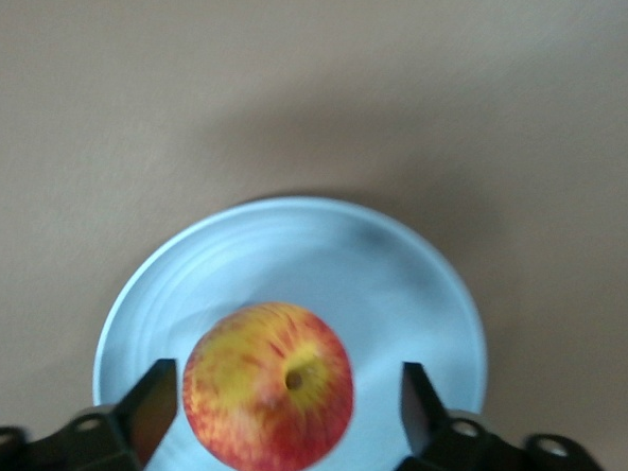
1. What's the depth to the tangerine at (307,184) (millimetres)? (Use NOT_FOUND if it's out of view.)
NOT_FOUND
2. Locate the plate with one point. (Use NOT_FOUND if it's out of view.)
(324,249)
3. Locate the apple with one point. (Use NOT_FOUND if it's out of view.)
(268,389)
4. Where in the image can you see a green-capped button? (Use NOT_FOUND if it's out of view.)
NOT_FOUND
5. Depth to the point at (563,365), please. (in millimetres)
254
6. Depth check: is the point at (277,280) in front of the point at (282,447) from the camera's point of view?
no
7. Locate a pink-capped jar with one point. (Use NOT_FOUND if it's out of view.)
NOT_FOUND
